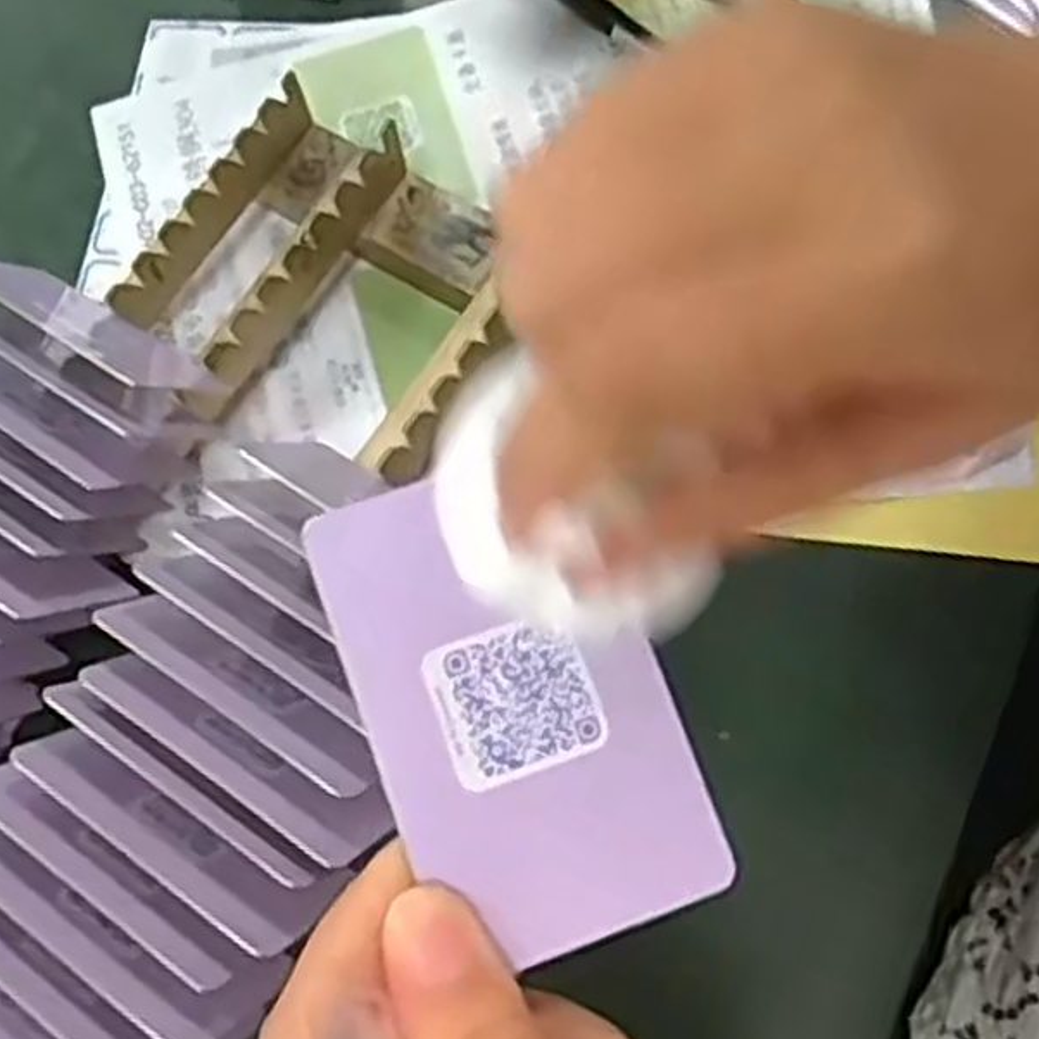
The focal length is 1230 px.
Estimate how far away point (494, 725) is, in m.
0.217
